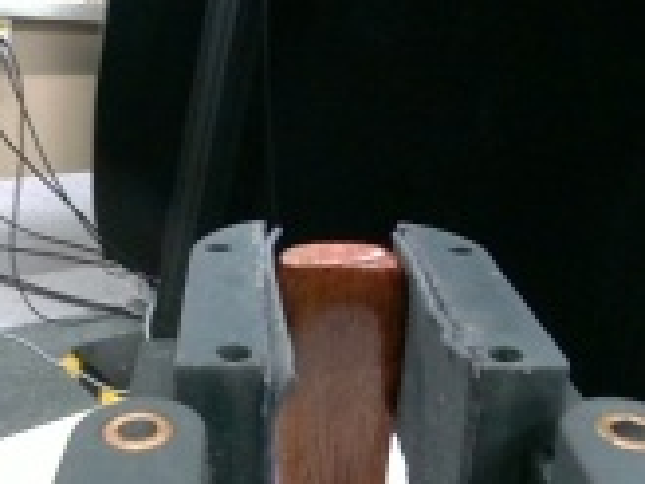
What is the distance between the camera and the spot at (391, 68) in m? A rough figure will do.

1.4

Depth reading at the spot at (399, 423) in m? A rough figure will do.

0.1

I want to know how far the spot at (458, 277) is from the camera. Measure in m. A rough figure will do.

0.1

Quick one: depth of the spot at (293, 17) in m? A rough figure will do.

1.5

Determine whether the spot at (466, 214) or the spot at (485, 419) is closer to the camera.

spot at (485, 419)

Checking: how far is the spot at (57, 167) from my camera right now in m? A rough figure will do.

1.8

